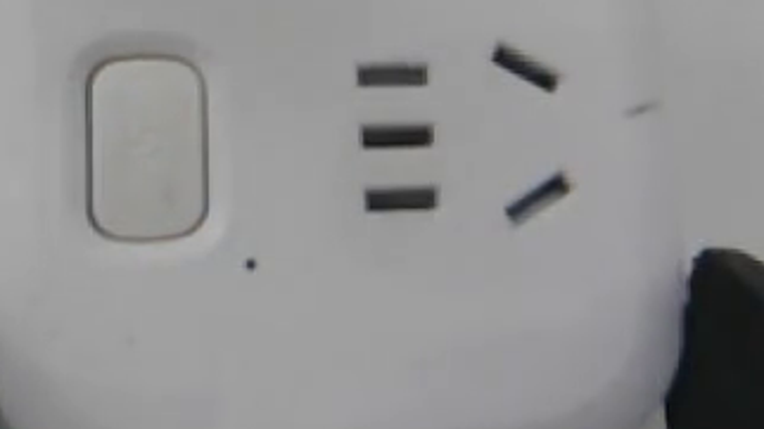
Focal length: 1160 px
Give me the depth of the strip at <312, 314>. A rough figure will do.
Looks like 0.11 m.
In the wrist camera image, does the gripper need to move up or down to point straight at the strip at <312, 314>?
Needs to go up.
